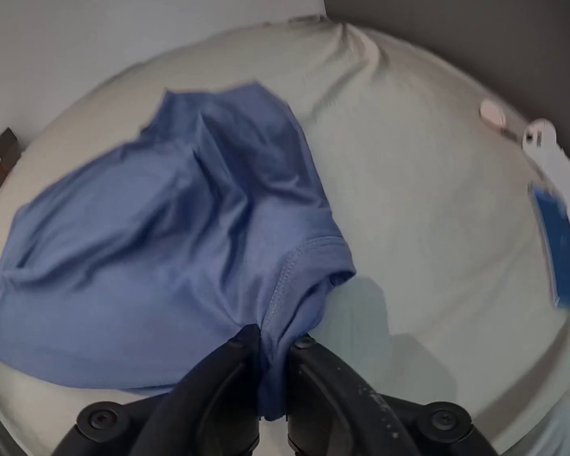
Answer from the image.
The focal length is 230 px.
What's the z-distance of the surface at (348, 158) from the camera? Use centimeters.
21.1 cm

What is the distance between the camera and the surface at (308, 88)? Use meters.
0.308 m

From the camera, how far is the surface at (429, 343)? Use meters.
0.117 m

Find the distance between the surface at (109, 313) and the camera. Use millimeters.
158 mm

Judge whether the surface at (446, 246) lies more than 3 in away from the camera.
Yep

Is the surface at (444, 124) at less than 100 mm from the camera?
Nope

